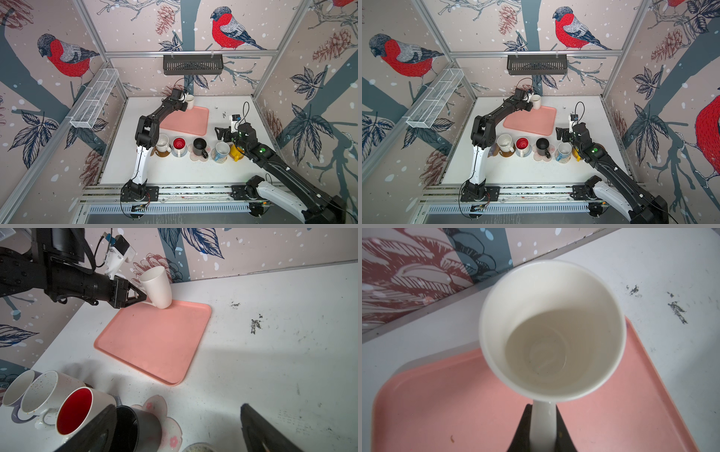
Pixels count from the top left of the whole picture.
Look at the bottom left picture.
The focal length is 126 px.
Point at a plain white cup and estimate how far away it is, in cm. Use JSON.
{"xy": [156, 286], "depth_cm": 35.8}
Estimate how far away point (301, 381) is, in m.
0.250
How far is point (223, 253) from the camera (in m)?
0.462
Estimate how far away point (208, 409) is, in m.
0.270
